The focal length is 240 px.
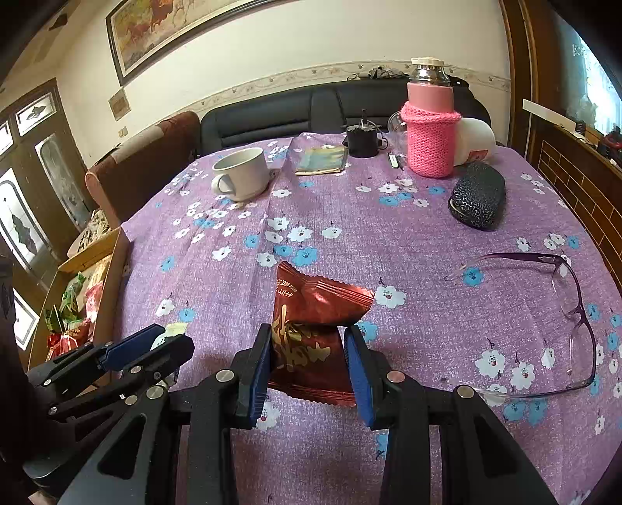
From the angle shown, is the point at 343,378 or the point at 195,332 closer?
the point at 343,378

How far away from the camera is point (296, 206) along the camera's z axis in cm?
29.9

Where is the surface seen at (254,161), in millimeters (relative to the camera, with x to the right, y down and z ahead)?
(-78, -156, 320)

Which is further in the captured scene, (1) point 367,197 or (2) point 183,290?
(1) point 367,197

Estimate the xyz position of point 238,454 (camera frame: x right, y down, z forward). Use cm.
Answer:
(-4.7, 12.9, 12.3)

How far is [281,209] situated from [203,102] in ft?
5.94

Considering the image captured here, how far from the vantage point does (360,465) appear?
0.11 meters

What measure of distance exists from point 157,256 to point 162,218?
0.11m

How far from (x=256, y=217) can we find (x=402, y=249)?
19.1 centimetres

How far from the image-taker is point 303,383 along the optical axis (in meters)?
0.10

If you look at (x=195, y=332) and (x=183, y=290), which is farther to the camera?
(x=183, y=290)

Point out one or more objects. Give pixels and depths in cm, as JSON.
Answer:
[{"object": "red packet", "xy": [311, 334], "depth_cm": 10.3}]

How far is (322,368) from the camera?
100 millimetres

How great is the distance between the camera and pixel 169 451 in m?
0.05

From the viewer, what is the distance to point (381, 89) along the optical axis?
1007mm

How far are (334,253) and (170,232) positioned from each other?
272 millimetres

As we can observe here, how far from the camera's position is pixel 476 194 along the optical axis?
213 mm

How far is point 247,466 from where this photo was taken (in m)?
0.12
